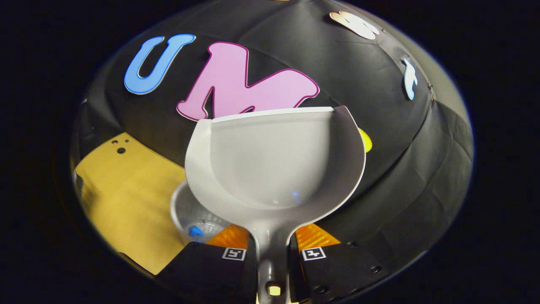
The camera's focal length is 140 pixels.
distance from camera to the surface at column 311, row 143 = 16.1 cm
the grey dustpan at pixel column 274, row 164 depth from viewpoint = 16.1 cm
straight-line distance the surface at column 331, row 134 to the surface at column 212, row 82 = 31.4 cm
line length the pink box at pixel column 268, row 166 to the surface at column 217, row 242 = Not in frame
